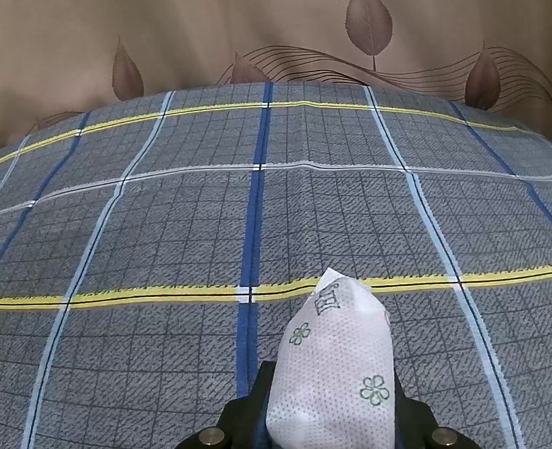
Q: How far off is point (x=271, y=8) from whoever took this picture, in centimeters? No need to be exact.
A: 30cm.
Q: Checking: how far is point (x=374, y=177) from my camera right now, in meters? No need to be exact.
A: 0.22m.
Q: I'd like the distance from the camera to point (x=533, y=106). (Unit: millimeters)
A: 336mm.
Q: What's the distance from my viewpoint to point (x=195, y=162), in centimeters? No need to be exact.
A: 25cm.
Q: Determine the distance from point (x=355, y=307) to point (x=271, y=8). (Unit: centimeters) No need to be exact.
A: 33cm.
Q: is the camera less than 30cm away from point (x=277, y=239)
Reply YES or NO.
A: YES.
